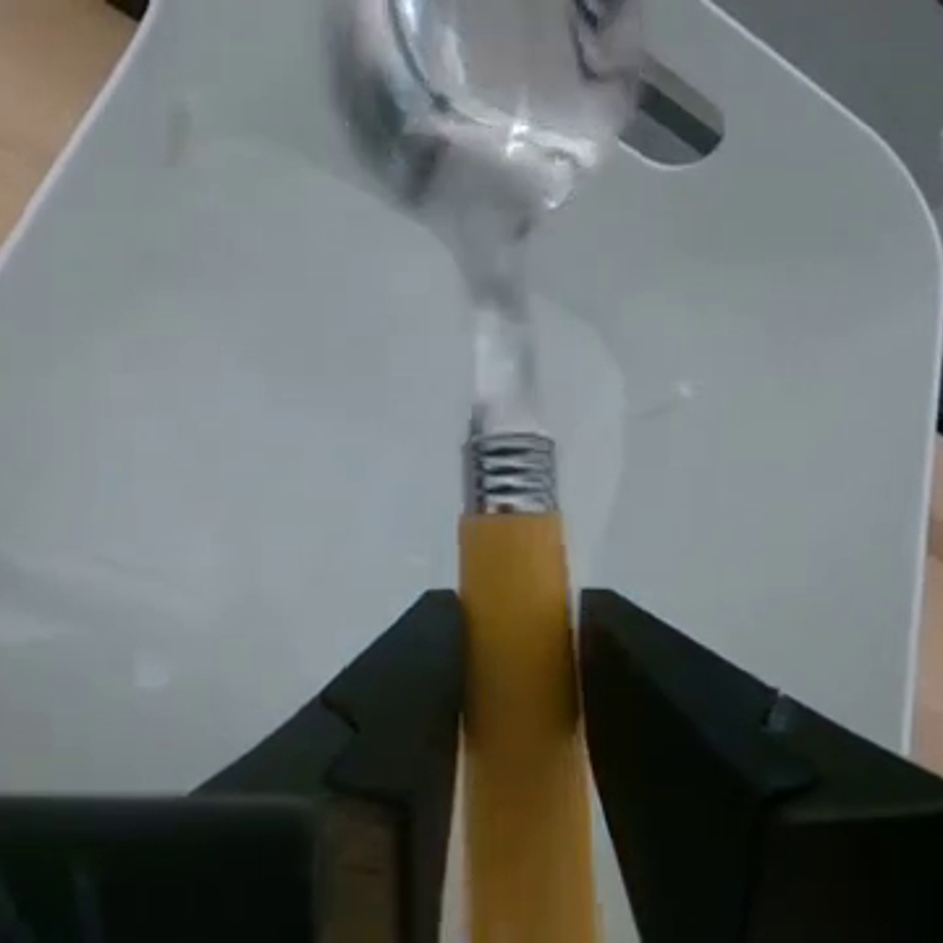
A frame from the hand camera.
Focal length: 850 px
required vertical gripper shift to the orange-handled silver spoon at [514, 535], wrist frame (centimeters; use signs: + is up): 1.4
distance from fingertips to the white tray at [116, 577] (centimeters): 8.2
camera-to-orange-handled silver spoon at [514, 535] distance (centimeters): 10.1
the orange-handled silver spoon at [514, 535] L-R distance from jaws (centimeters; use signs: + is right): -0.1
